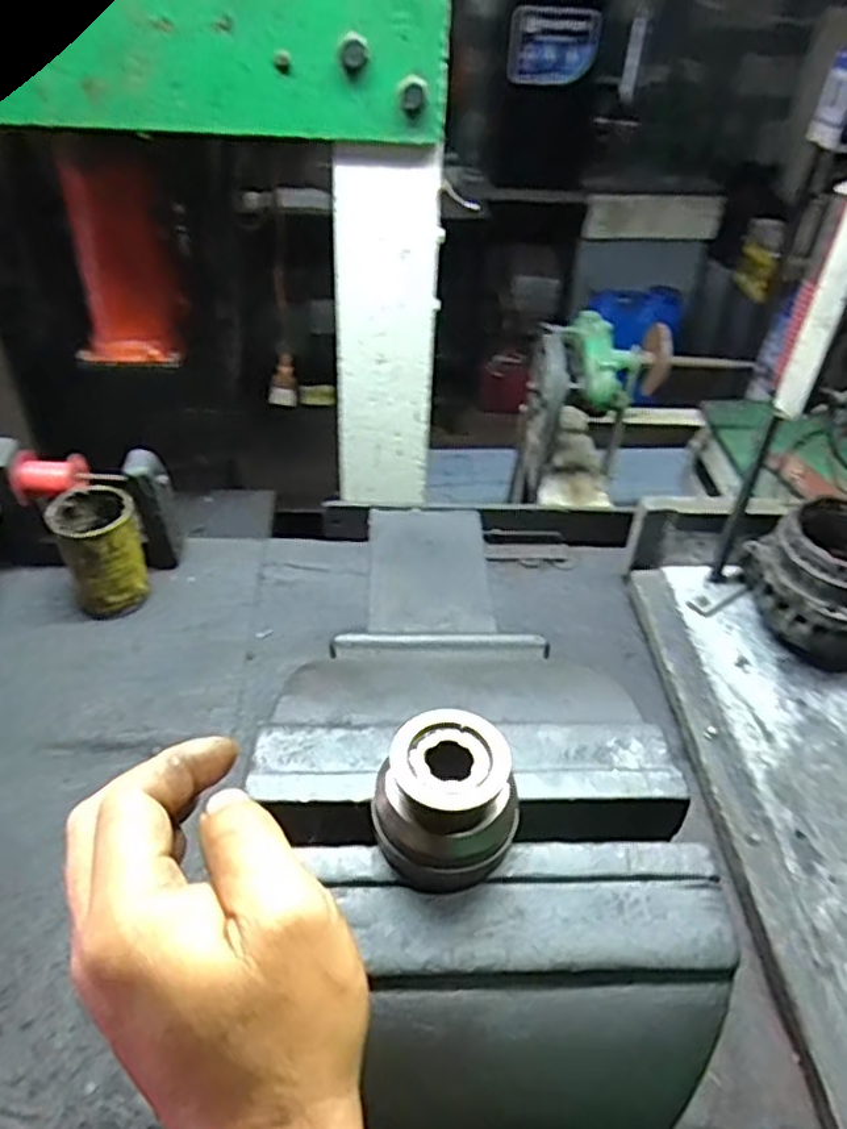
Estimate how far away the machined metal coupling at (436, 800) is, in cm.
30.6
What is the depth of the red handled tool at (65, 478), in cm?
76.4
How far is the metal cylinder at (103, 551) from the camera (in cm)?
77.0
